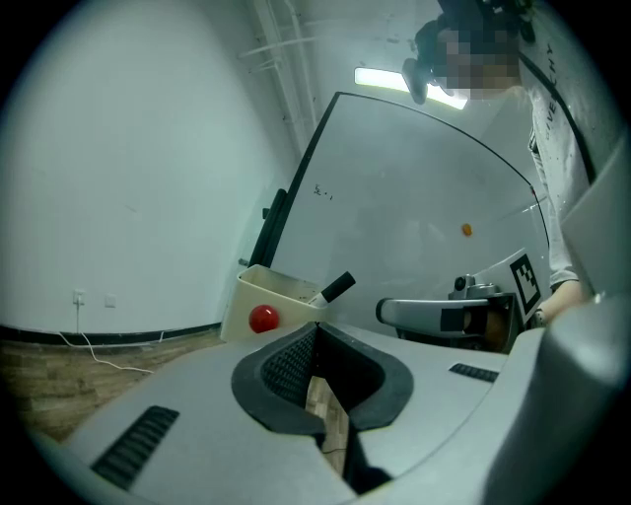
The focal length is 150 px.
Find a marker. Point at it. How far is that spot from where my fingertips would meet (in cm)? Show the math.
Where the fingertips would meet: at (325, 319), depth ≈ 11.0 cm
Marker: at (337, 287), depth ≈ 16.6 cm
Forward = object depth - fingertip depth = 16.6 - 11.0 = 5.6 cm
Right of the fingertips ≈ 1.8 cm
Down from the fingertips ≈ -1.2 cm
Total distance = sqrt(forward^2 + right^2 + down^2) = sqrt(5.6^2 + 1.8^2 + (-1.2)^2) = 6.0 cm
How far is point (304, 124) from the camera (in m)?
2.038
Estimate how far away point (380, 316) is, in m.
0.128
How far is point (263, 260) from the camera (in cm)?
27.7
